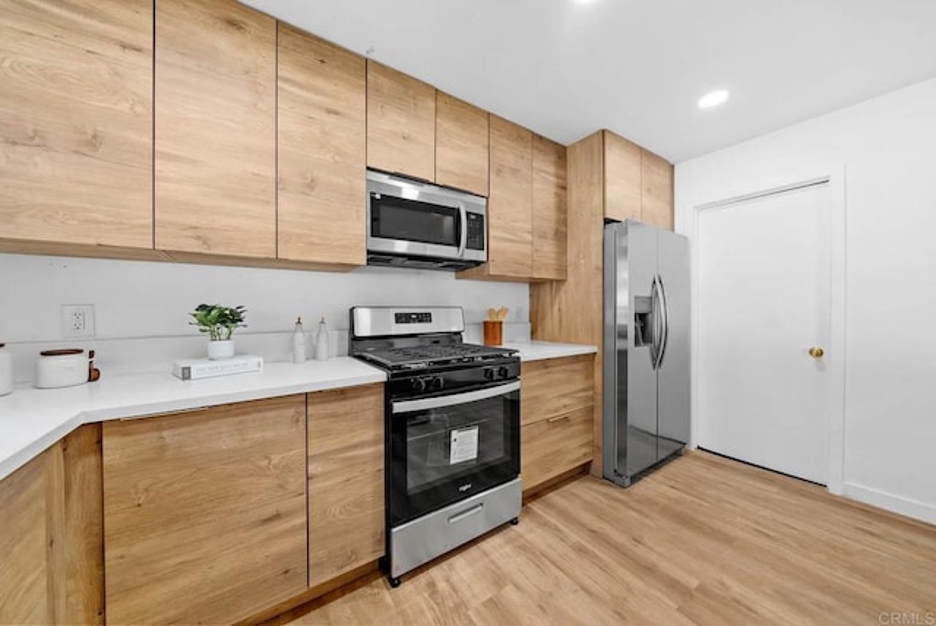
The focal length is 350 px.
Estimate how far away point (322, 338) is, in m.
1.850
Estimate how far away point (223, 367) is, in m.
1.409
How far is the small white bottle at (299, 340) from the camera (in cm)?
176.5
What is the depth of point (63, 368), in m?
1.261
